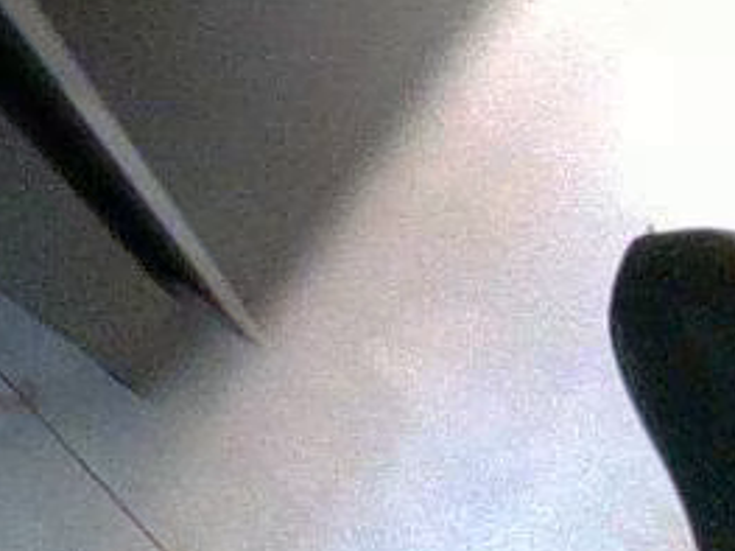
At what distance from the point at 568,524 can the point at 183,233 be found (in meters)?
0.304

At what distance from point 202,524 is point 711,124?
406 millimetres

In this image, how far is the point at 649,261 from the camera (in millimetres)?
100

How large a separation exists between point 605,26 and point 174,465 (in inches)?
15.93

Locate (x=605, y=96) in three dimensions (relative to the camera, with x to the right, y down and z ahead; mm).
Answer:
(153, -118, 756)

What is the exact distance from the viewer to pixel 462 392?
0.708 m

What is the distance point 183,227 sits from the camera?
50.8 centimetres

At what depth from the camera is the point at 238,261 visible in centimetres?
60.0

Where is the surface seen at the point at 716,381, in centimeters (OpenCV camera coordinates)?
(2.6, 0.8, 9.2)

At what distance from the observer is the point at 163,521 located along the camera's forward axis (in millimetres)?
710

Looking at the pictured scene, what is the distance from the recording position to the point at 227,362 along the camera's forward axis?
73.5cm

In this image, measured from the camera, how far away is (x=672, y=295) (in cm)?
9.7

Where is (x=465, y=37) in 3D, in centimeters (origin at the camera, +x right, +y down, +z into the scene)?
(6.6, -16.3, 77.7)

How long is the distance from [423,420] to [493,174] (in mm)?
165

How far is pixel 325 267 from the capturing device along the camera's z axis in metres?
0.743

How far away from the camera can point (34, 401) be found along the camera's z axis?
2.436ft

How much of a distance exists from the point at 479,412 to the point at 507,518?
0.063 m

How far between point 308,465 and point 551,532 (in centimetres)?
14.7
